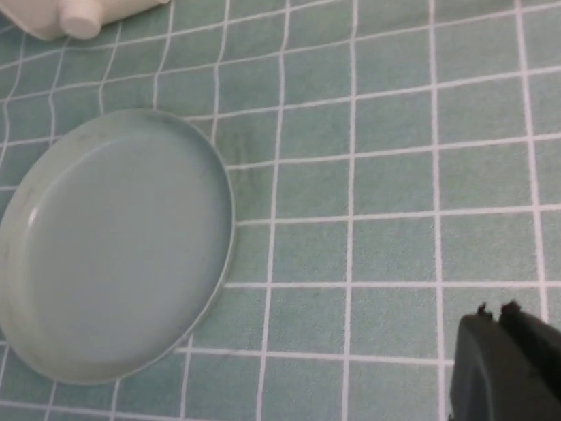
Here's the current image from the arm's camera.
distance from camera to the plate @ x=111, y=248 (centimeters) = 41.9
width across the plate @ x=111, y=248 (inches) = 7.4
